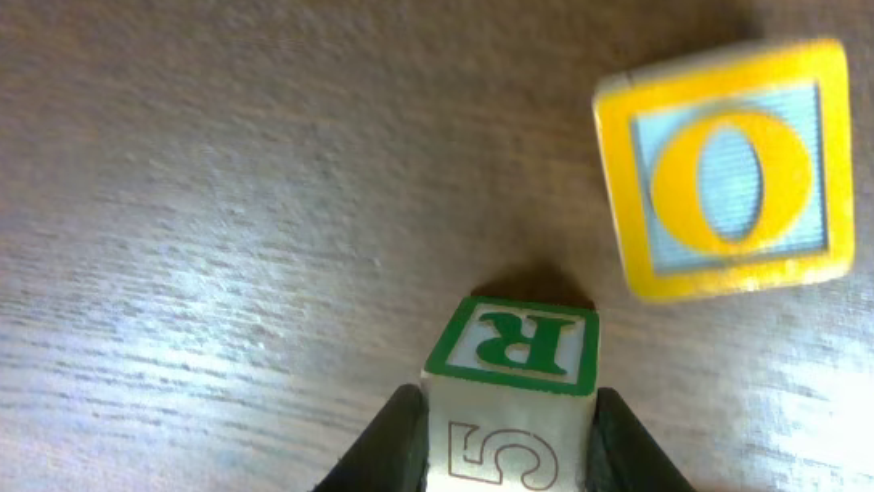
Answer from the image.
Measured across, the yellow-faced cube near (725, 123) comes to 32 mm.
